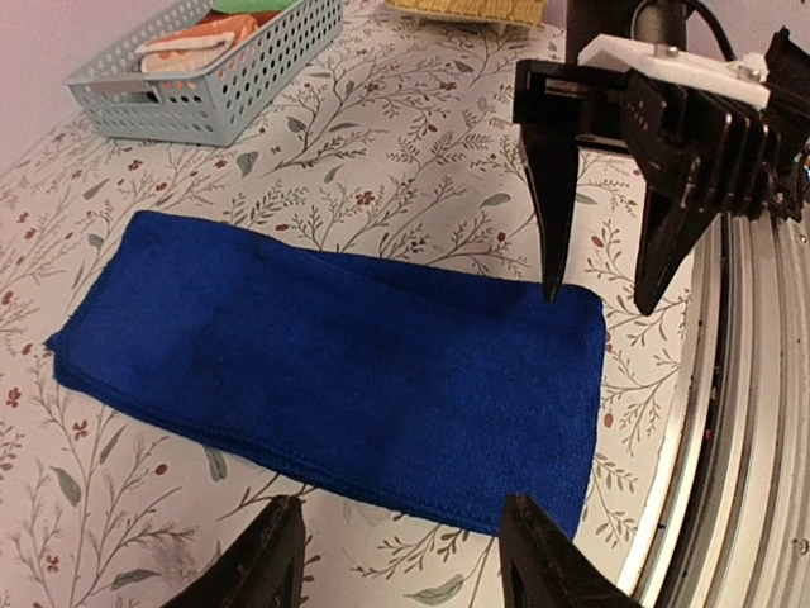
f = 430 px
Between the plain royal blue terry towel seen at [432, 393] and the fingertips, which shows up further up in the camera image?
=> the plain royal blue terry towel seen at [432, 393]
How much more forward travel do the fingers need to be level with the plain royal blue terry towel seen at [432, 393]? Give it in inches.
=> 4.3
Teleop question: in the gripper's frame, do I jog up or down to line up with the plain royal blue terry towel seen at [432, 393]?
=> down
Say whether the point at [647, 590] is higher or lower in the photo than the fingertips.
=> lower
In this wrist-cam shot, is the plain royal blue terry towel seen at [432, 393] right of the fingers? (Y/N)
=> Y
